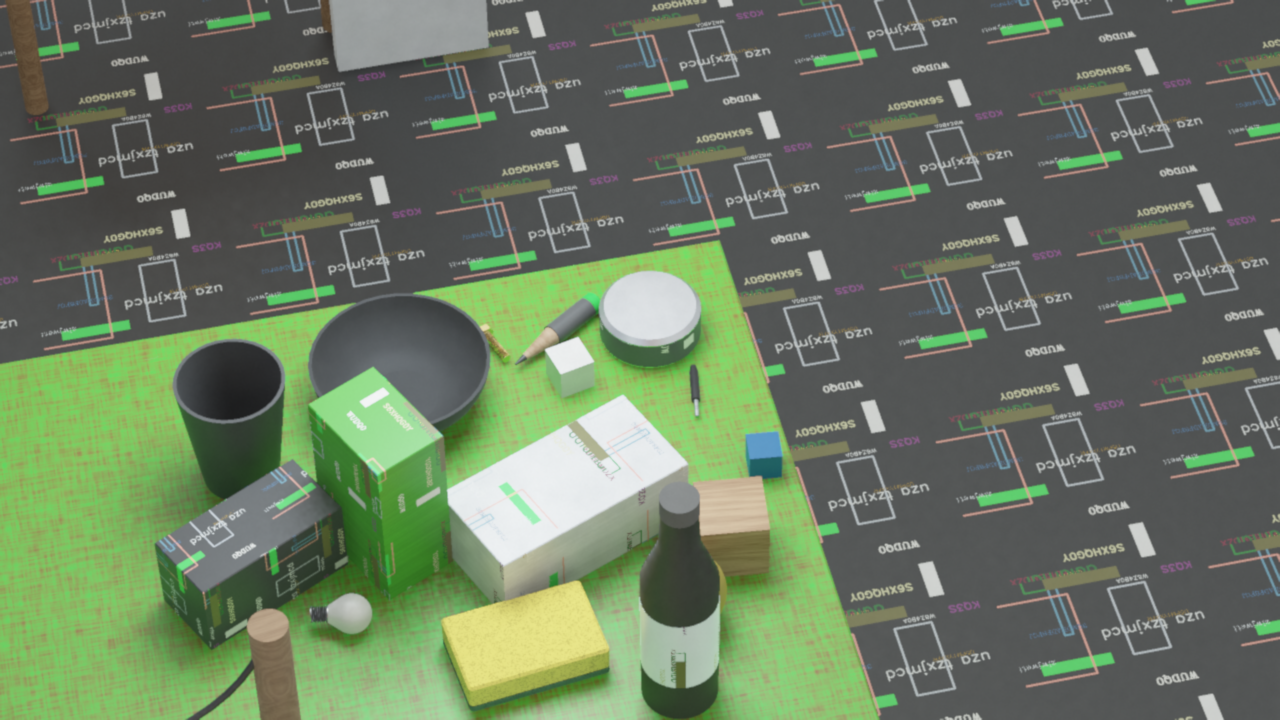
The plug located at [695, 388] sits 3.05 m from the camera.
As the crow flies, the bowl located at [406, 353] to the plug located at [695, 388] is 0.24 m.
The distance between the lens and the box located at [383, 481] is 2.81 m.
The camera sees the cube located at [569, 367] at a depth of 3.03 m.
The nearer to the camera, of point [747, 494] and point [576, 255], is point [747, 494].
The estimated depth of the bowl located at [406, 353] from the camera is 3.07 m.
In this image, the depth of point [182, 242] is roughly 4.33 m.
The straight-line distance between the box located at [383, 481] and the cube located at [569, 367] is 0.28 m.
